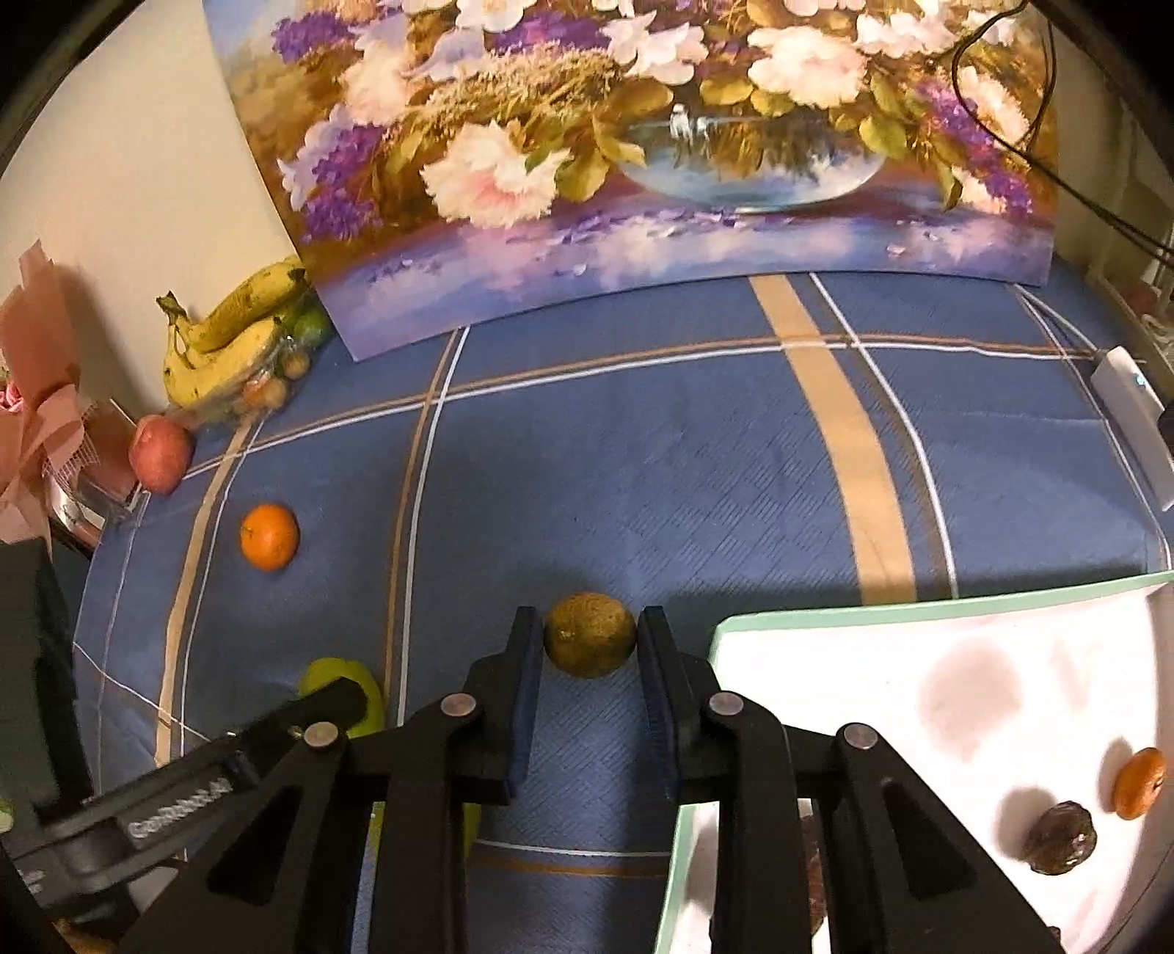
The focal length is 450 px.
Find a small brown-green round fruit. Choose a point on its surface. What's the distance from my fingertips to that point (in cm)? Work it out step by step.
Where the fingertips would meet: pixel (588, 627), depth ≈ 12.9 cm
Small brown-green round fruit: pixel (591, 649), depth ≈ 11.5 cm
Forward = object depth − fingertip depth = 11.5 − 12.9 = -1.4 cm
Right of the fingertips ≈ 0.1 cm
Down from the fingertips ≈ 0.2 cm
Total distance = √(forward² + right² + down²) = √((-1.4)² + 0.1² + 0.2²) = 1.4 cm
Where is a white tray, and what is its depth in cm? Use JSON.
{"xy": [917, 620], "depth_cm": 12.1}
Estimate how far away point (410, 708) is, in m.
0.168
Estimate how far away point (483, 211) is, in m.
0.226
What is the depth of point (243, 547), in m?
0.208
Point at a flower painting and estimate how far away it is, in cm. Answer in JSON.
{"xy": [660, 147], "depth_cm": 19.2}
